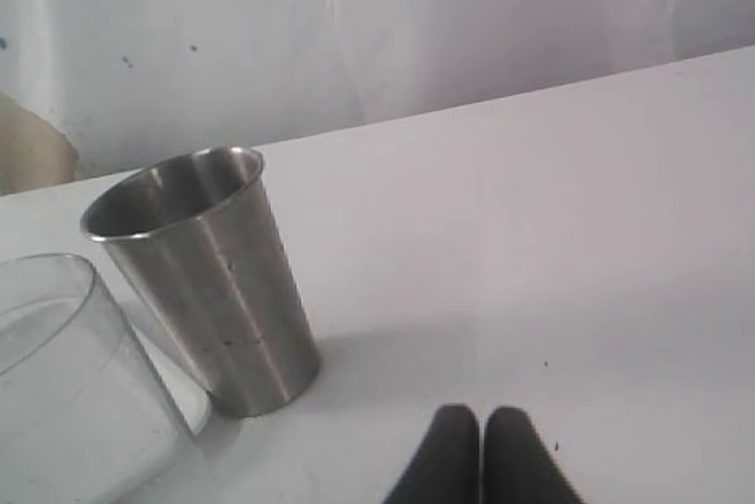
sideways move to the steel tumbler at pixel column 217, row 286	Left: 12.8cm.
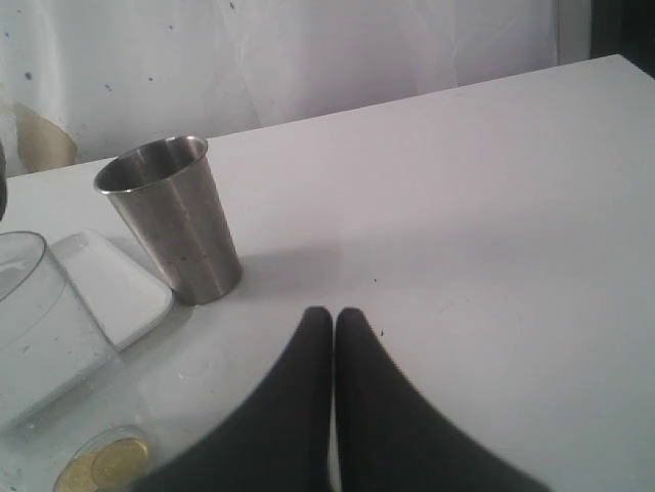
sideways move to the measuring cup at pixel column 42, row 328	Left: 13.2cm.
